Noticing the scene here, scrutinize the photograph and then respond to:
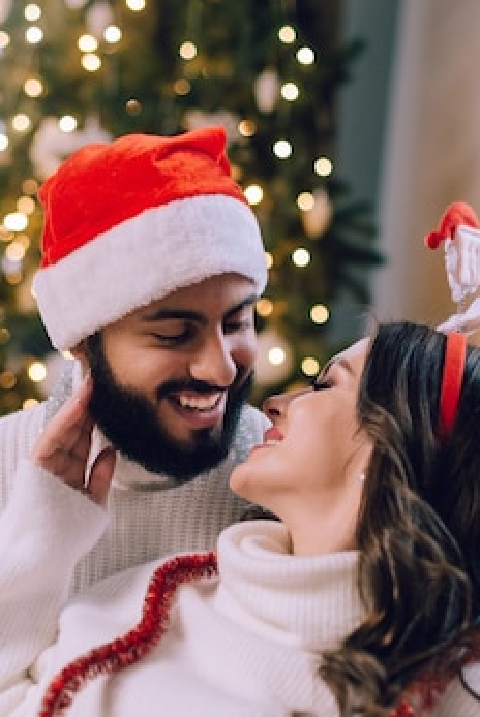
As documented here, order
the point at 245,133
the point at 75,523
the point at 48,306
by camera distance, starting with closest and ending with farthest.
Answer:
the point at 75,523 < the point at 48,306 < the point at 245,133

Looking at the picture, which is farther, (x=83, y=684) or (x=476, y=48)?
(x=476, y=48)

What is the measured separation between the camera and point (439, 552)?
1.35m

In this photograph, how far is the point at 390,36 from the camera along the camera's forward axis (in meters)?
3.90

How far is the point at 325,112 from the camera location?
10.8 ft

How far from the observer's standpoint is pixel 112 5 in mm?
3168

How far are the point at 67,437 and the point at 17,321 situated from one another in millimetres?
1495

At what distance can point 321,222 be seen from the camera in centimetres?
309

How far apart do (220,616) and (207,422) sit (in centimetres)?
35

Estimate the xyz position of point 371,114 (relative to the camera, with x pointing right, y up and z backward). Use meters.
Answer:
(0.36, 0.67, -3.89)

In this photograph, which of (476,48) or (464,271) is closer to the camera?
(464,271)

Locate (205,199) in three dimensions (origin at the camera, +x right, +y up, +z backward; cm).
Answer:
(-4, 20, -180)

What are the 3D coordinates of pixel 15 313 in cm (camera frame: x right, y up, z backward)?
(-50, 10, -310)

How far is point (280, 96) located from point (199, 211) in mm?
1435

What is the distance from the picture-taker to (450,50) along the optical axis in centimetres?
357

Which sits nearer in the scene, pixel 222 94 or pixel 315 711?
pixel 315 711

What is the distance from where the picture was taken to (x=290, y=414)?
1517 mm

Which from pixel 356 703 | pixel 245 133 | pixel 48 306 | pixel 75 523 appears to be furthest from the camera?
pixel 245 133

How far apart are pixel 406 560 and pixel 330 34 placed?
2604 mm

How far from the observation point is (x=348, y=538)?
1423 mm

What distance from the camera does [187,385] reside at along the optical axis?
1742 mm

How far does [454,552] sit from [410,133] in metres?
2.48

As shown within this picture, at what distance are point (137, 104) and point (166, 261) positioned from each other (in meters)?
1.37
